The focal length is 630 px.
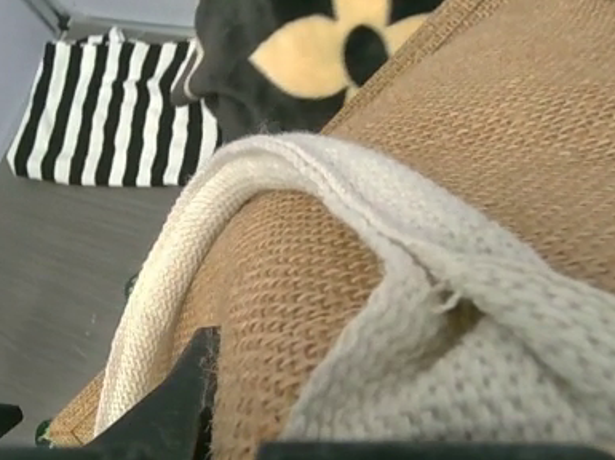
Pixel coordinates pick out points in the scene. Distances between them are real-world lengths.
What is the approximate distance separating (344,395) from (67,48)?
32.78 inches

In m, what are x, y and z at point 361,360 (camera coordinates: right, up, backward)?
(0.008, -0.018, -0.089)

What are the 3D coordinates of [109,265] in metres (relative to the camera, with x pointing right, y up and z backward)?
(-0.224, -0.040, -0.687)

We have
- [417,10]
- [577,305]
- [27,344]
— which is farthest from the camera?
[27,344]

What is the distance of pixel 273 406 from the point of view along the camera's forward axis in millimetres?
91

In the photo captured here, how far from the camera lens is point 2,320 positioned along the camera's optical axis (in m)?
0.695

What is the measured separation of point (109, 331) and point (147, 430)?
2.003 feet

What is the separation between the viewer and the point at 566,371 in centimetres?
8.1

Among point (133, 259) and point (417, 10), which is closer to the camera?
point (417, 10)

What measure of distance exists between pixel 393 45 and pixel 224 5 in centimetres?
12.7

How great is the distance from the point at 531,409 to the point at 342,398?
0.024 meters

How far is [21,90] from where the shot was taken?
0.872 metres

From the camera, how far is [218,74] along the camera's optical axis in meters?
0.452

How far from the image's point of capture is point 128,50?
792 millimetres

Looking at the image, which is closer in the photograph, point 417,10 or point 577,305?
point 577,305

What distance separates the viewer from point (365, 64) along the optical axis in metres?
0.384

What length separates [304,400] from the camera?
0.087 metres

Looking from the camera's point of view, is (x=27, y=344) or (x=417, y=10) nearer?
(x=417, y=10)

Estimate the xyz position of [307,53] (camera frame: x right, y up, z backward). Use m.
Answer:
(-0.001, 0.108, -0.396)

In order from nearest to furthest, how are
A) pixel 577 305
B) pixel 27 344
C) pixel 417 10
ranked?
pixel 577 305
pixel 417 10
pixel 27 344

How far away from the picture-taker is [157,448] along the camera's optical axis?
2.98 inches

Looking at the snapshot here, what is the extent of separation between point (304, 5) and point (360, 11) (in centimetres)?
3.5

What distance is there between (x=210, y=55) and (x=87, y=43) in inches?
16.76
